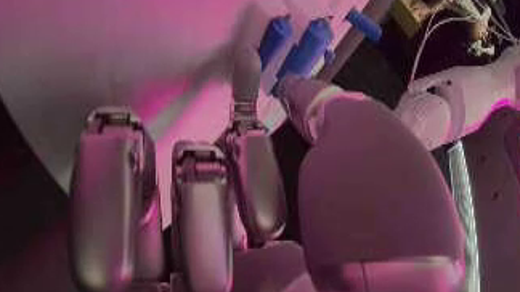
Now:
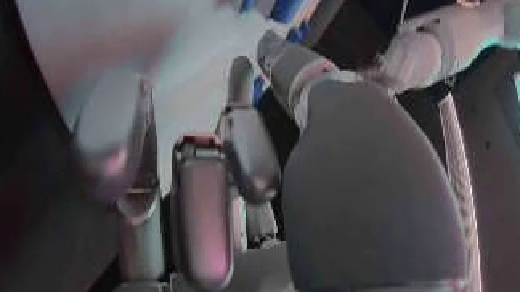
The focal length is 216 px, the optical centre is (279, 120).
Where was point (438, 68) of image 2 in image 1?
[448, 130]
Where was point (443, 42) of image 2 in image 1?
[454, 105]
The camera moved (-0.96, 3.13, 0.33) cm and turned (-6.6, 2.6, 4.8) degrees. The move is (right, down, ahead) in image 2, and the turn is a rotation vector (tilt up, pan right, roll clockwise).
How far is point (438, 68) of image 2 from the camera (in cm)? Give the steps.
In image 1: (448, 130)
Lens distortion: too large to triangulate
Estimated depth ≈ 32.8 cm
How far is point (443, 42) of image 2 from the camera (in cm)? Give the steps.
In image 1: (454, 105)
Lens distortion: too large to triangulate
Estimated depth ≈ 32.5 cm
